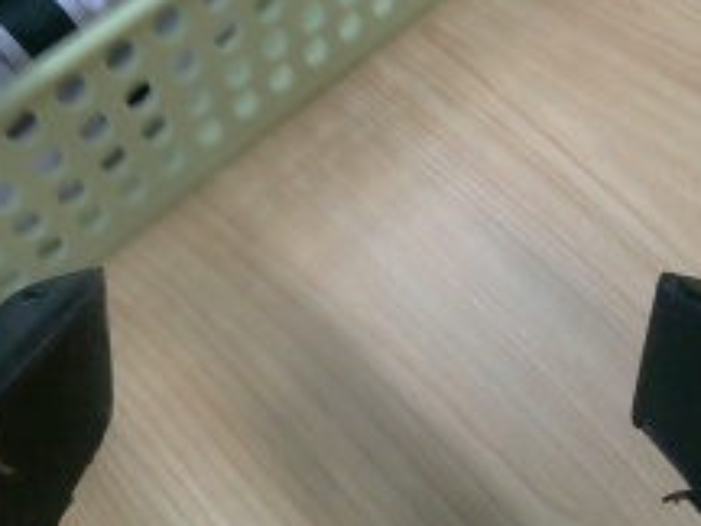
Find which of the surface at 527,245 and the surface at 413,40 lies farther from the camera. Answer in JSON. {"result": "surface at 413,40"}
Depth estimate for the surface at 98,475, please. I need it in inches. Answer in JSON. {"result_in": 7.7}
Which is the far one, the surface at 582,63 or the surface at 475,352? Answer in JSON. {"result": "surface at 582,63"}
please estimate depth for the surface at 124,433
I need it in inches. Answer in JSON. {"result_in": 7.9}
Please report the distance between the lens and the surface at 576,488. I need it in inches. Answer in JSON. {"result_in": 7.4}
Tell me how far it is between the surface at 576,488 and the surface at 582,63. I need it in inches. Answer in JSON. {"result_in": 5.7}
